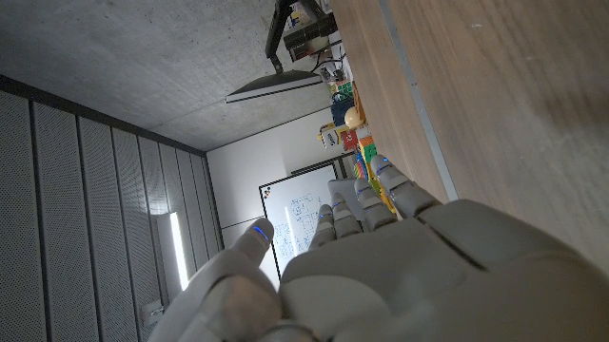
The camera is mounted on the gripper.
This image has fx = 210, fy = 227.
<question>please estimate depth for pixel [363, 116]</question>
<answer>Its depth is about 0.669 metres.</answer>
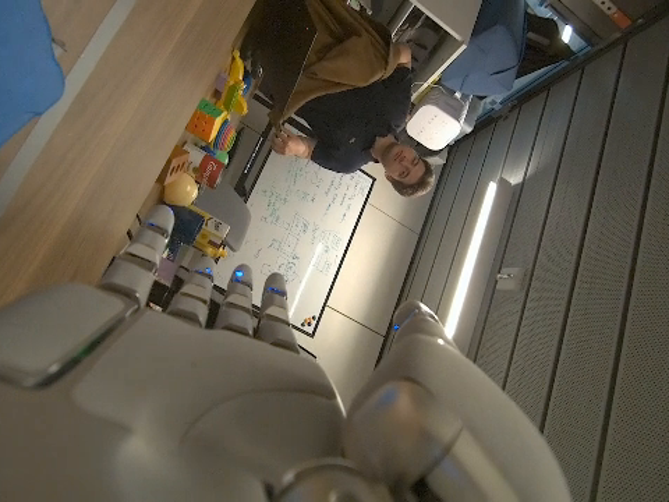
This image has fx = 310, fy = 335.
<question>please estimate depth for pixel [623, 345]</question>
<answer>Its depth is about 1.298 metres.</answer>
